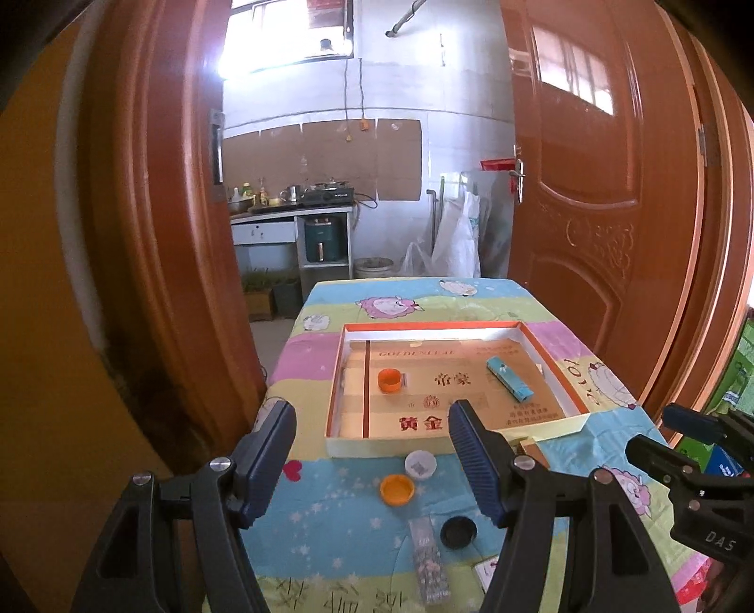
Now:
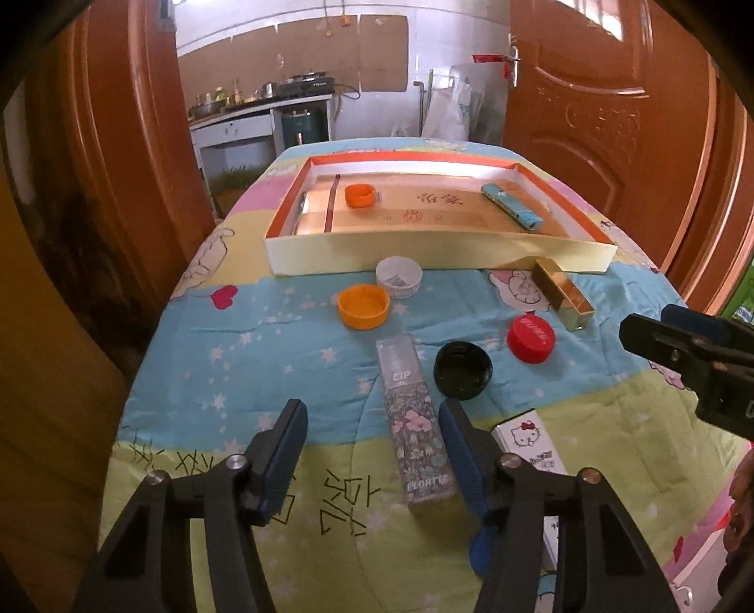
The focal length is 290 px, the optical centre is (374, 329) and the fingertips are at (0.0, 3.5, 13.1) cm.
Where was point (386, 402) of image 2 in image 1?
[414, 555]
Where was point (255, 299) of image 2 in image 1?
[318, 475]
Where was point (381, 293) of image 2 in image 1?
[409, 482]
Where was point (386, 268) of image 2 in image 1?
[412, 461]
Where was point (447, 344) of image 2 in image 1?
[451, 518]
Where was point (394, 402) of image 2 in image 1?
[419, 556]
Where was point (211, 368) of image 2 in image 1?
[294, 526]
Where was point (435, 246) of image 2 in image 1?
[446, 441]
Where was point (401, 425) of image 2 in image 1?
[423, 567]
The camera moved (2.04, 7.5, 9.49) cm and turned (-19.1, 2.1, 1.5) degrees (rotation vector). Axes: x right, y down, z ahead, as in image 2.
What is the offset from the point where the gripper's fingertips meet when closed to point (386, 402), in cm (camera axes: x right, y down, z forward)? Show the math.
Match in image 1: (414, 555)
Lens distortion: too large to triangulate
Estimated depth ~ 12.3 cm
Right of the camera = (x - centre x) * depth / focal length = (386 - 374) * 12.3 / 290 = 0.5 cm
Down from the camera = (y - centre y) * depth / focal length = (402 - 329) * 12.3 / 290 = 3.1 cm
From the fingertips = (right, down, depth) - fingertips = (0.5, 3.1, 12.3) - (0.0, 3.5, 13.1) = (0.5, -0.4, -0.8) cm
Between the fingers? yes
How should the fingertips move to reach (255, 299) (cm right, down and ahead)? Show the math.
Match in image 1: (318, 475)
Lens distortion: too large to triangulate
Estimated depth ~ 18.6 cm
Right of the camera ~ -8.1 cm
Down from the camera ~ -2.1 cm
From the fingertips = (right, down, depth) - fingertips = (-8.1, -2.1, 18.6) - (0.0, 3.5, 13.1) = (-8.1, -5.6, 5.5) cm
Between the fingers? no
